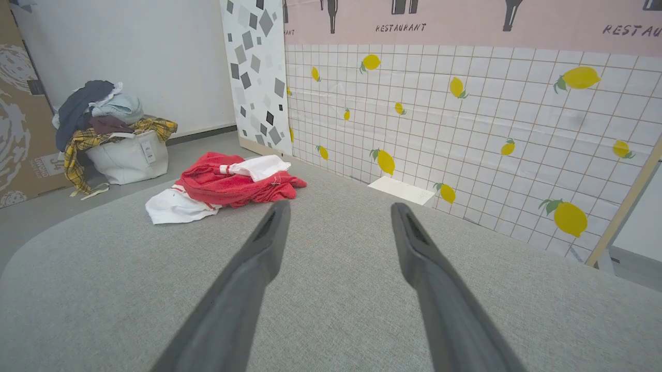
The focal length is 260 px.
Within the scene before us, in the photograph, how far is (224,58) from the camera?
1.830 m

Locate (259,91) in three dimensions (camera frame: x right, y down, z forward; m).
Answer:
(-0.384, -0.510, 1.381)

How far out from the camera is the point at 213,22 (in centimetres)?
169.9

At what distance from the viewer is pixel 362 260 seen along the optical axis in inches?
11.90

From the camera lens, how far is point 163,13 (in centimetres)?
149.2

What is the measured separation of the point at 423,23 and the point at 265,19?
767 mm

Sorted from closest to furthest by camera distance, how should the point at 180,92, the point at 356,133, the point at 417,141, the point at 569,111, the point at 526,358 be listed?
the point at 526,358 → the point at 569,111 → the point at 417,141 → the point at 356,133 → the point at 180,92

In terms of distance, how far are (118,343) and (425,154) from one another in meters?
0.895

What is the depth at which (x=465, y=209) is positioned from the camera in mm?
869

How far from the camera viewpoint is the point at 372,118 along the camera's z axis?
0.984 m

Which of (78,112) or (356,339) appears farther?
(78,112)

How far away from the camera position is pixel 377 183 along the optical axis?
991 mm

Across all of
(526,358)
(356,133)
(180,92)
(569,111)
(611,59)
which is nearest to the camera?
(526,358)

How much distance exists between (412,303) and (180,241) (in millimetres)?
299

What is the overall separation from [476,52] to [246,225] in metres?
0.752

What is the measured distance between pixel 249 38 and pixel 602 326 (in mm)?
1530

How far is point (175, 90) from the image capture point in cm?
168.9

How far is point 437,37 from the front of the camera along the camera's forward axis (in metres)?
0.743

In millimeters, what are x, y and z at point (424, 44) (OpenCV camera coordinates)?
(289, -433, 773)

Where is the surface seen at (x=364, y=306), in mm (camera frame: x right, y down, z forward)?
(34, 119, 247)

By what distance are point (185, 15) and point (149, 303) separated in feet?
6.326

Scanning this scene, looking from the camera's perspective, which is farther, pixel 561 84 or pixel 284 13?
pixel 284 13

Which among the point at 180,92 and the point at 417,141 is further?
the point at 180,92
